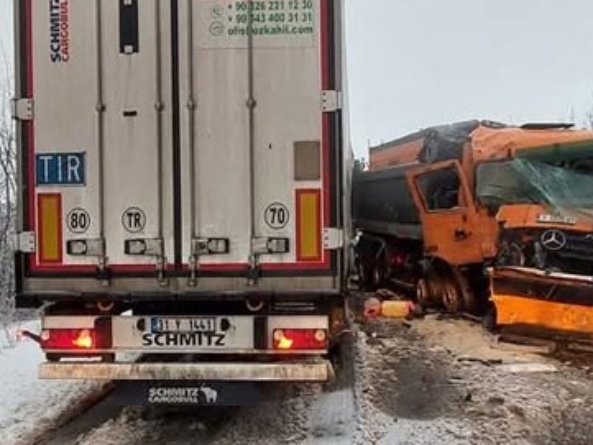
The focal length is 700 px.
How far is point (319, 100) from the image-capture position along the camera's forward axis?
498cm

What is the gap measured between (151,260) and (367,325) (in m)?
6.32

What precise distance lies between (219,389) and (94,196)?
1667mm

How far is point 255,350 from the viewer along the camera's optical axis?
16.8 ft

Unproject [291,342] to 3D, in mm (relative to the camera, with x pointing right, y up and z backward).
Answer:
(-30, -872, -5103)

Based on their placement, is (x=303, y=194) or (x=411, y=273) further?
(x=411, y=273)

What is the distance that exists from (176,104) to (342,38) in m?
1.29

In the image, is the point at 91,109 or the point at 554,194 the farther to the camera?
the point at 554,194

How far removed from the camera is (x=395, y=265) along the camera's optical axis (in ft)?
48.9

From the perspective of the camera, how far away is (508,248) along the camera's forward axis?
9.30 m

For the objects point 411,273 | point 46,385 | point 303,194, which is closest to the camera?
point 303,194

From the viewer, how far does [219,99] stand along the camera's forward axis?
5.07 metres

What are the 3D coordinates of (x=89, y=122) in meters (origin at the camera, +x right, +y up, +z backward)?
(-1.49, 0.73, -5.20)

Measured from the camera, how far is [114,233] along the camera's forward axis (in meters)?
5.21

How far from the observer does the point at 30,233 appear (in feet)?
17.4

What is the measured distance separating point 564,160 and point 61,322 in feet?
23.3

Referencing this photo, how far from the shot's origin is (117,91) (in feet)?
17.0

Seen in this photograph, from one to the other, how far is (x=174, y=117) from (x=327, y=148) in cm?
112

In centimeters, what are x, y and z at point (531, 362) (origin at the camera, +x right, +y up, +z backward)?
(259, -154, -752)

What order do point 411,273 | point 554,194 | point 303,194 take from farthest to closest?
point 411,273 → point 554,194 → point 303,194

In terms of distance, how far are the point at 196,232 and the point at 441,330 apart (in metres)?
5.81

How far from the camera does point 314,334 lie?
5.09 m
